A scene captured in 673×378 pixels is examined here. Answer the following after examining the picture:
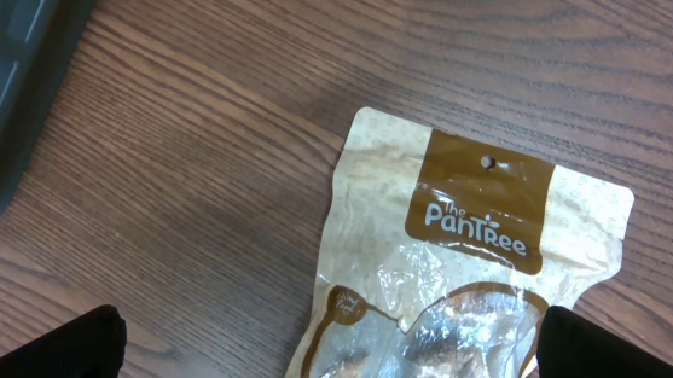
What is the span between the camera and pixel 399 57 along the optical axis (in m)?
0.225

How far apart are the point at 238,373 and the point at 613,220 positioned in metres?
0.231

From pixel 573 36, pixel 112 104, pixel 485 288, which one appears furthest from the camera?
pixel 112 104

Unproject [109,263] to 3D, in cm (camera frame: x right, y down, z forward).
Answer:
(-14.3, 4.7, 24.2)

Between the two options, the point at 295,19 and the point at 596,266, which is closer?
the point at 596,266

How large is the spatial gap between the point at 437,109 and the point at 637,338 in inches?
6.61

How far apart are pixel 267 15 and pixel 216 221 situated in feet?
0.415

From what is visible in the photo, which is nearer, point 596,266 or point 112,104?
point 596,266

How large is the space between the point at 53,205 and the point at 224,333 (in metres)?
0.137

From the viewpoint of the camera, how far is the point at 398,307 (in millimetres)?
205

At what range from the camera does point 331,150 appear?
0.751ft

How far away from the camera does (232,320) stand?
23.6 centimetres

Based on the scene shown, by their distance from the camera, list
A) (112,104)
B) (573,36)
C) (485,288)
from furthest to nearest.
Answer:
(112,104) → (573,36) → (485,288)

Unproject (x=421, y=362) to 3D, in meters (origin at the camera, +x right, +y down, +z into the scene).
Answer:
(0.044, 0.091, 0.205)

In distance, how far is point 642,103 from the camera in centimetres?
21.6

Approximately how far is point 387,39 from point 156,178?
0.161m

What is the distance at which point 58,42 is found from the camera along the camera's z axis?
22.2 centimetres

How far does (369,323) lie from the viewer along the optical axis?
0.210m

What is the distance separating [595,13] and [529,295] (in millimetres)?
157

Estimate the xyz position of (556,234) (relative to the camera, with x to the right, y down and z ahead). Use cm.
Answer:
(11.5, 2.4, 20.7)

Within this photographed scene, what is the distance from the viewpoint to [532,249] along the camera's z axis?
202mm

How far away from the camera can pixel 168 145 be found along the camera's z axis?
236 millimetres

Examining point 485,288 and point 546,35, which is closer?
point 485,288
